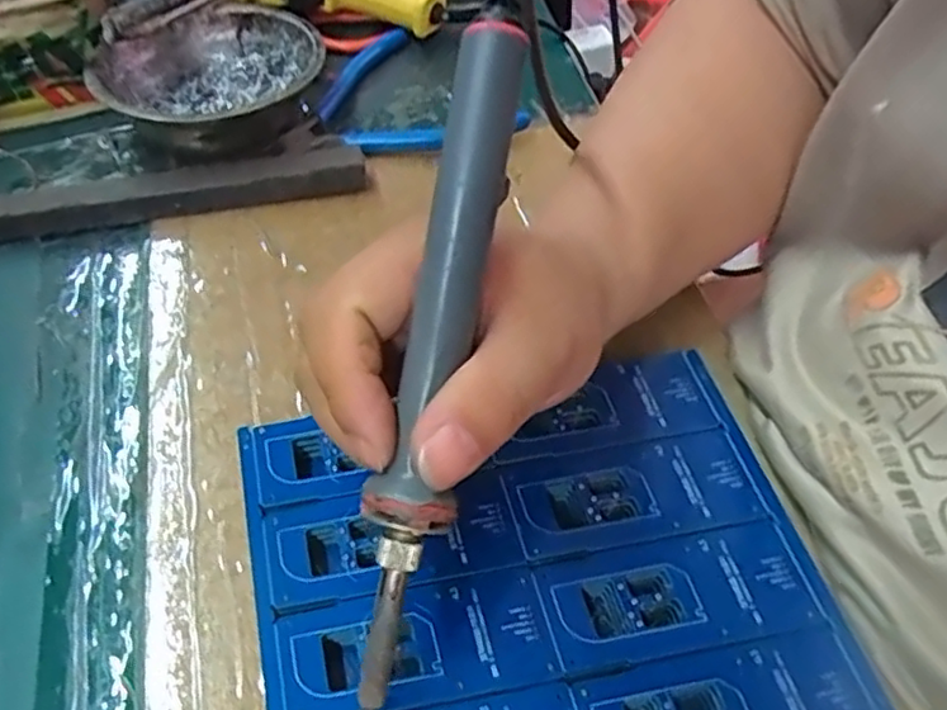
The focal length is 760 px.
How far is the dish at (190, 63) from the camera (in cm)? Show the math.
Edge pixels: (102, 102), (317, 31)
Real size ~ 13.0 cm
Size in pixels = sqrt((317 - 102)**2 + (102 - 31)**2) = 226 px
Depth = focal length * real size / size in pixels = 760 * 13.0 / 226 = 43.7 cm
